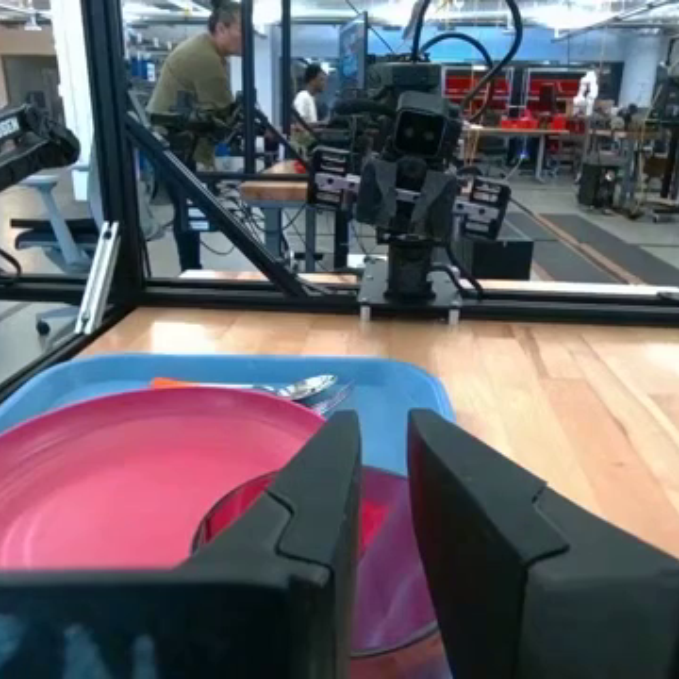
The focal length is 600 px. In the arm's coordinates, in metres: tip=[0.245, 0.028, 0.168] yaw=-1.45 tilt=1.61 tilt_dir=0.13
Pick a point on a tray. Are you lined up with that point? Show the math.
Tray: pixel (397, 387)
Going straight down, the gripper lands: below the picture
Error right in the picture ≈ 0.042 m
Error up in the picture ≈ 0.417 m
Picture right, in the arm's axes = (cos(yaw), sin(yaw)) = (cos(-1.45), sin(-1.45)) = (0.121, -0.993)
Picture up, in the arm's axes = (-sin(yaw), cos(yaw)) = (0.993, 0.121)
Move = error right × picture right + error up × picture up = 0.042 × (0.121, -0.993) + 0.417 × (0.993, 0.121) = (0.419, 0.009) m
Goal = tip + move = (0.245, 0.028) + (0.419, 0.009) = (0.664, 0.037) m
Distance to move = √(0.419² + 0.009²) = 0.419 m
Lined up (within 0.02 m)? 0.419 ≥ 0.02, so no
